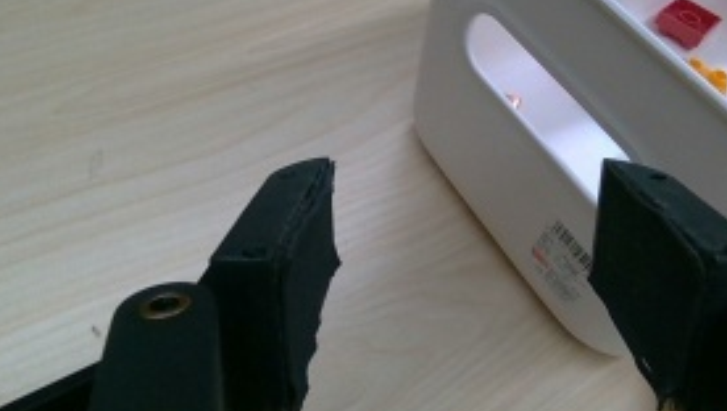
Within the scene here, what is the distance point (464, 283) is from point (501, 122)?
0.083 m

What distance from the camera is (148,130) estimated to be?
0.289 metres

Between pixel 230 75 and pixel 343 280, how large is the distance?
0.433 ft

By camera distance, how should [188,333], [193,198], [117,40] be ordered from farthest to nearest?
[117,40]
[193,198]
[188,333]

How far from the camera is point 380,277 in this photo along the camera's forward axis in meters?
0.258

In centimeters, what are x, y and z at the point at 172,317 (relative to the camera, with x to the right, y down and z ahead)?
(-2.2, 1.3, 7.0)

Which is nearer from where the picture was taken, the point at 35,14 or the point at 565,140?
the point at 565,140

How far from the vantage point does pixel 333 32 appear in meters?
0.333

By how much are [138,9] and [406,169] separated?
181 millimetres

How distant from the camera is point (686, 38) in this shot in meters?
0.343

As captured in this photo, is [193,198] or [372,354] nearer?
[372,354]

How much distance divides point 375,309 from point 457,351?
3.9 centimetres

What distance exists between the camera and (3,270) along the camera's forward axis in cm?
24.9

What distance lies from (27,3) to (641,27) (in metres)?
0.324

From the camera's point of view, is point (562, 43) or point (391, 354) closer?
point (562, 43)

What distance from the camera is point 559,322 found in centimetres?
25.2

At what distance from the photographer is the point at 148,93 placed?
0.300 metres

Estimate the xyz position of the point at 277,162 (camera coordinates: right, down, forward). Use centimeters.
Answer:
(-4.1, -2.1, 28.5)

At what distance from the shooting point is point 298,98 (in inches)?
12.08

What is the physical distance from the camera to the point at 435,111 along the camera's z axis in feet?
0.833

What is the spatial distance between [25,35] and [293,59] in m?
0.140

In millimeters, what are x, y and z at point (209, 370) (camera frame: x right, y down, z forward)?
(-16, 17, 61)

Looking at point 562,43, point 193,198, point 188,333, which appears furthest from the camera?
point 193,198
